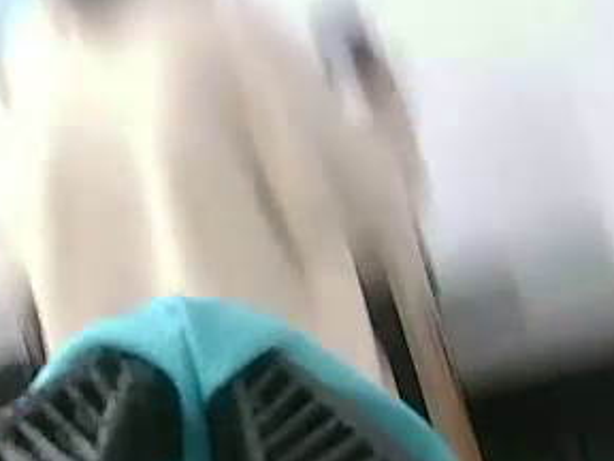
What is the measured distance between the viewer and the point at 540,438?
5.266ft

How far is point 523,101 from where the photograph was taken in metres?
1.492

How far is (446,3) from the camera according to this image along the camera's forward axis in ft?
4.826

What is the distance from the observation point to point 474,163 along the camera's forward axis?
5.025 ft

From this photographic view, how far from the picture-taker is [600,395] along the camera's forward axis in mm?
1597
